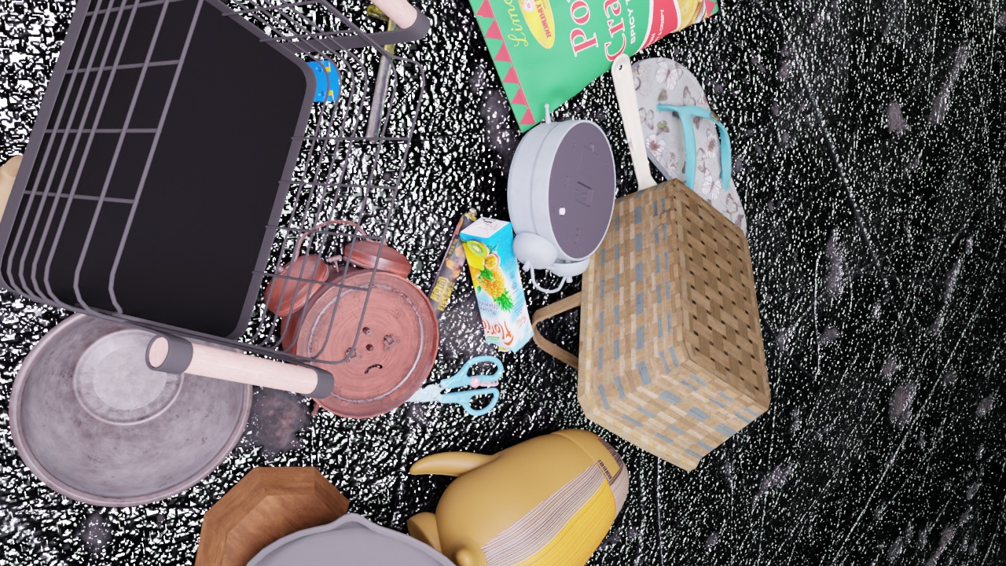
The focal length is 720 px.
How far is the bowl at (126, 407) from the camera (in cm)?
50.6
